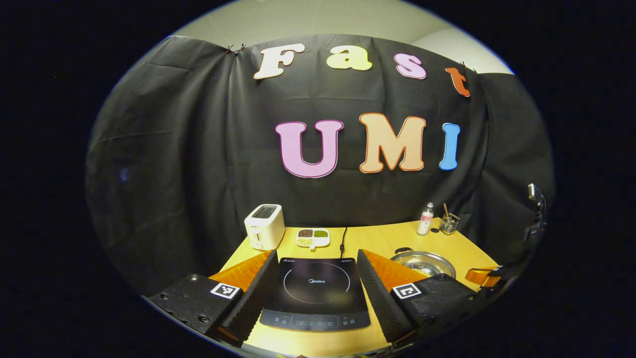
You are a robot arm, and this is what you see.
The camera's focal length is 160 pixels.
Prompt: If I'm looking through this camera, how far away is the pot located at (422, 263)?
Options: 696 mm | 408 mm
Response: 408 mm

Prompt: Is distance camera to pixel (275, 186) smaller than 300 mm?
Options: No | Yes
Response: No

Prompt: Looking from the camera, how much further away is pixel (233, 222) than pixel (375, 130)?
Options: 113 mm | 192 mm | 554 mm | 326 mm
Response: 113 mm

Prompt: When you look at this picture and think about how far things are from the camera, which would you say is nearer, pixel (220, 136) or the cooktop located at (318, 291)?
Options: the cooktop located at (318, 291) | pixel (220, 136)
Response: the cooktop located at (318, 291)

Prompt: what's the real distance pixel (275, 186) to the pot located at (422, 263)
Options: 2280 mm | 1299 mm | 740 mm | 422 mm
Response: 740 mm

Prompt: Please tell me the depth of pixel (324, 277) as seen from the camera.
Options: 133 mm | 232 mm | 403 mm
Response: 403 mm

